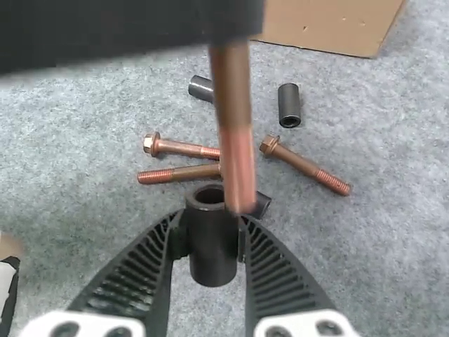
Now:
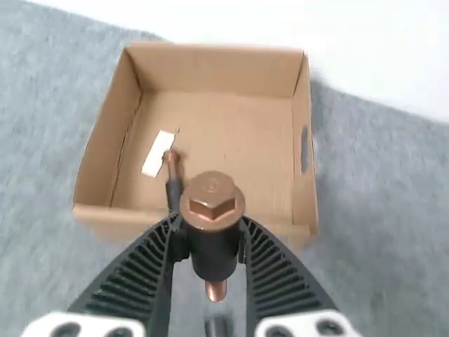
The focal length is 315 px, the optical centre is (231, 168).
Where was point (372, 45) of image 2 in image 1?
out of view
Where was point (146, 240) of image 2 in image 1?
on the gripper
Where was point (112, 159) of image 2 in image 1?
out of view
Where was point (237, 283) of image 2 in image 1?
[310, 77]
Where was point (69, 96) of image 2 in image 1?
out of view
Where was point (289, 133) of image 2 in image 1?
out of view
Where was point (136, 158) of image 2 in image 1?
out of view
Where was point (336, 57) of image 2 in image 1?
out of view
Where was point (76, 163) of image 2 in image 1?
out of view
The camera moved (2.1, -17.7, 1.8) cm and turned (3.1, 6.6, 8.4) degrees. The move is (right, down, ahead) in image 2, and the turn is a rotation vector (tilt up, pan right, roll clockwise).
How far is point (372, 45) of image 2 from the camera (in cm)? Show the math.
In image 1: out of view, so can't triangulate
Depth by eye ≈ 32.9 cm
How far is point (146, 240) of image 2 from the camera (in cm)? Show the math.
In image 1: it moves with the camera, so can't triangulate
Depth by eye ≈ 10.5 cm
